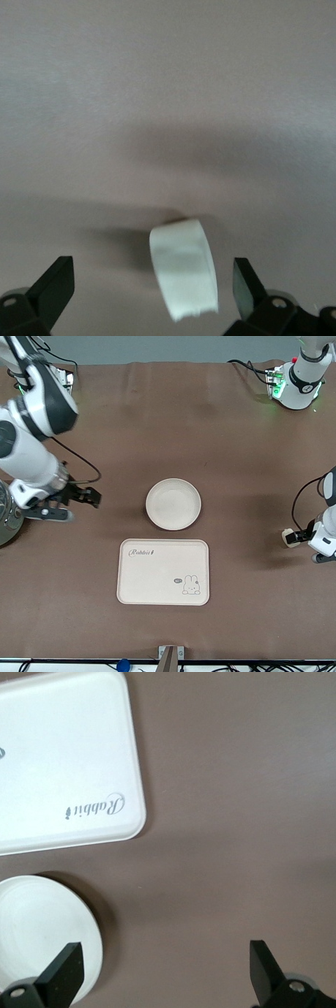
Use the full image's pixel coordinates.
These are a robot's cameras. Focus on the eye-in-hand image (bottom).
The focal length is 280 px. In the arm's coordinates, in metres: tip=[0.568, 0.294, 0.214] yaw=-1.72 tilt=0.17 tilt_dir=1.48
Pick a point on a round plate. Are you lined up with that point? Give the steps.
Round plate: pixel (30, 941)
Where the gripper would land: (202, 868)
Error right in the image: about -0.260 m
Error up in the image: about -0.118 m
Image right, in the arm's axes = (cos(yaw), sin(yaw)) = (cos(-1.72), sin(-1.72)) = (-0.149, -0.989)
Image up, in the arm's axes = (-sin(yaw), cos(yaw)) = (0.989, -0.149)
Move = error right * image right + error up * image up = -0.260 * (-0.149, -0.989) + (-0.118) * (0.989, -0.149) = (-0.078, 0.275) m
Target = tip + move = (0.568, 0.294) + (-0.078, 0.275) = (0.490, 0.569) m
Length of the move = sqrt((-0.078)^2 + 0.275^2) = 0.286 m
Lined up (within 0.02 m)? 0.286 >= 0.02, so no
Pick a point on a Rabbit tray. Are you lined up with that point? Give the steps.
Rabbit tray: pixel (37, 761)
Where the gripper would land: (202, 868)
Error right in the image: about -0.221 m
Error up in the image: about 0.142 m
Image right, in the arm's axes = (cos(yaw), sin(yaw)) = (cos(-1.72), sin(-1.72)) = (-0.149, -0.989)
Image up, in the arm's axes = (-sin(yaw), cos(yaw)) = (0.989, -0.149)
Move = error right * image right + error up * image up = -0.221 * (-0.149, -0.989) + 0.142 * (0.989, -0.149) = (0.173, 0.197) m
Target = tip + move = (0.568, 0.294) + (0.173, 0.197) = (0.741, 0.491) m
Length of the move = sqrt(0.173^2 + 0.197^2) = 0.262 m
Lined up (within 0.02 m)? 0.262 >= 0.02, so no
